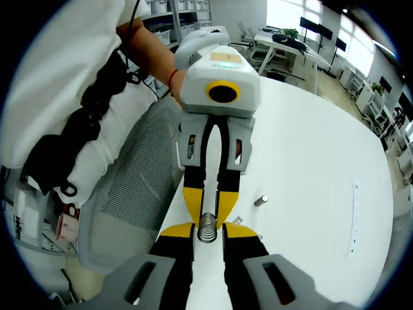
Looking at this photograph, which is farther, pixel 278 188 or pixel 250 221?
pixel 278 188

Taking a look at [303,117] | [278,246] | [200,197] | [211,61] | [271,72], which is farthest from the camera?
[271,72]

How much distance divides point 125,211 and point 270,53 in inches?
86.18

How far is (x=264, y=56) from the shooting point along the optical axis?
1.588 metres

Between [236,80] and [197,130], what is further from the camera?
[197,130]

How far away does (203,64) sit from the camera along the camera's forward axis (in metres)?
0.085

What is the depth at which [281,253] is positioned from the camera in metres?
0.231

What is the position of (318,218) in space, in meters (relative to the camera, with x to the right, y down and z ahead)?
(0.299, 0.160, 0.255)

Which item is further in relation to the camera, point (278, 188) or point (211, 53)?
point (278, 188)

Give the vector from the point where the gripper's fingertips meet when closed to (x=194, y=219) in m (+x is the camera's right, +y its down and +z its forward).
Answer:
(-0.019, 0.003, 0.011)

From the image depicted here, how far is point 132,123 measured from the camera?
223 mm

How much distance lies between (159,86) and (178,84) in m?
1.861

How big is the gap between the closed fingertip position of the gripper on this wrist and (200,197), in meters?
0.029

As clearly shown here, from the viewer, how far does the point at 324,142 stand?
367mm

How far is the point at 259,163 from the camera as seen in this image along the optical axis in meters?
0.350

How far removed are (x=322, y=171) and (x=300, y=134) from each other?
0.148 m

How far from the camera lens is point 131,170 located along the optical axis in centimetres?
27.3

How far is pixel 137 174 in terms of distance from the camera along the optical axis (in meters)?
0.285

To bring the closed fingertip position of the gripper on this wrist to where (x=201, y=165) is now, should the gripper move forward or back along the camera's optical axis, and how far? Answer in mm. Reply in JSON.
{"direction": "forward", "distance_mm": 20}

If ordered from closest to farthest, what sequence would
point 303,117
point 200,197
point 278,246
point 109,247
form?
point 200,197
point 109,247
point 278,246
point 303,117

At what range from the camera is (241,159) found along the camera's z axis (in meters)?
0.144

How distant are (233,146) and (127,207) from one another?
0.895 ft

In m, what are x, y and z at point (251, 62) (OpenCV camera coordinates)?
(0.761, -1.749, 1.894)

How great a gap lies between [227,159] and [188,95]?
0.077m

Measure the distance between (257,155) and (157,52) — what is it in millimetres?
351

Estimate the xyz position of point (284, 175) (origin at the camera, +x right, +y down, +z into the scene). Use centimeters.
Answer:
(20.6, 4.1, 32.7)

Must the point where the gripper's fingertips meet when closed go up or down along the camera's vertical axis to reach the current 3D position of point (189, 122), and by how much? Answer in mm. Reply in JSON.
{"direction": "up", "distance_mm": 103}
